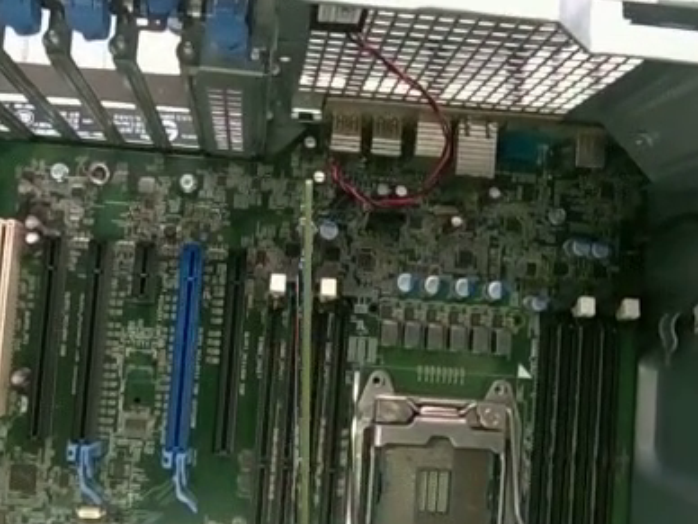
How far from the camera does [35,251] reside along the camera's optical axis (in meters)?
0.305

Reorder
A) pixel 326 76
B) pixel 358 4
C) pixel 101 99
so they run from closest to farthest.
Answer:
pixel 358 4, pixel 101 99, pixel 326 76

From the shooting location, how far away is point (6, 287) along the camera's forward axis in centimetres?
28.9

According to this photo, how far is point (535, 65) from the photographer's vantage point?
0.256 metres

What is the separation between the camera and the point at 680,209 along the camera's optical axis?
317mm

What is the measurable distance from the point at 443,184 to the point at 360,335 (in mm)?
80

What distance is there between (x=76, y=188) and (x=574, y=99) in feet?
0.700

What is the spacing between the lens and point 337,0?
0.181 meters

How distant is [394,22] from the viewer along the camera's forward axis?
0.225 meters

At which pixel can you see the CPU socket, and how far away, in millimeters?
(438, 483), 319 millimeters

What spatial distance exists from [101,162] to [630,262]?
249mm

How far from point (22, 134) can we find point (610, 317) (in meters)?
0.276

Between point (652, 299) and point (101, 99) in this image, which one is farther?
point (652, 299)

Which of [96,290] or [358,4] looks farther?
[96,290]

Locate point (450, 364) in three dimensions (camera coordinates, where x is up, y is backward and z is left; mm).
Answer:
(-47, -328, -45)

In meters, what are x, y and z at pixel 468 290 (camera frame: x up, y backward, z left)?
(-0.013, -0.325, -0.053)

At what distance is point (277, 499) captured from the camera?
1.010ft

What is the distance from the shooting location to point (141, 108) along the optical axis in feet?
0.850
